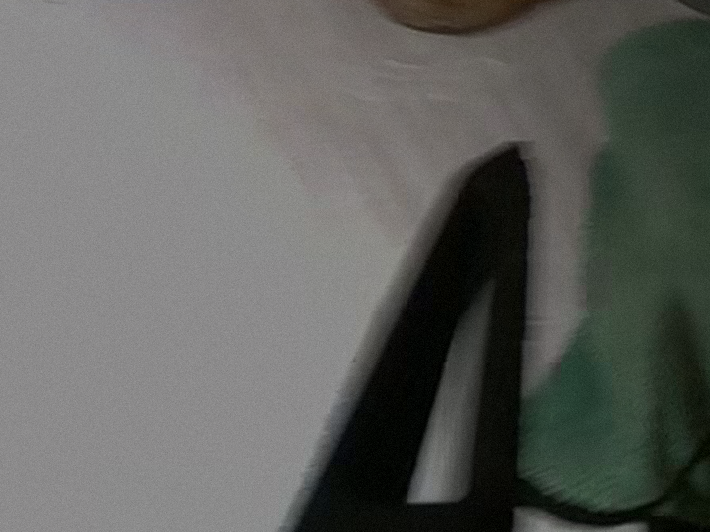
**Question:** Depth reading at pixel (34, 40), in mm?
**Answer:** 349 millimeters

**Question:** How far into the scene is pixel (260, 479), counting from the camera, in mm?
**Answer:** 305 millimeters

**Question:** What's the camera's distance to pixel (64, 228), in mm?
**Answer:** 332 millimeters

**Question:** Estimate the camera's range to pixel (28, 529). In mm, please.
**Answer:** 312 millimeters

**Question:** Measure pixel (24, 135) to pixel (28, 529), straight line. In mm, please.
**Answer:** 115 millimeters

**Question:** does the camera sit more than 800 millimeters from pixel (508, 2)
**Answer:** No

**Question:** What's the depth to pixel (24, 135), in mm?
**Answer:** 341 millimeters

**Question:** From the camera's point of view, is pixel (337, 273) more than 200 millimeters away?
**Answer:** Yes

